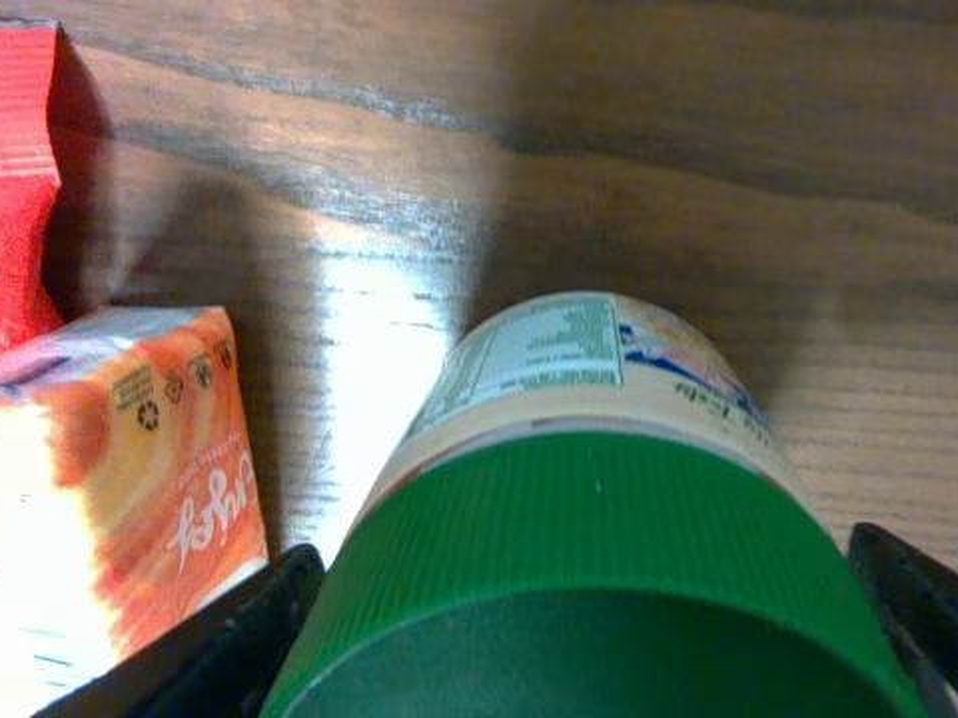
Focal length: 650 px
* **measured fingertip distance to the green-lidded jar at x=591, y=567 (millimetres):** 45
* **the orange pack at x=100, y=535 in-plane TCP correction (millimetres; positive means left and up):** [+67, +10]
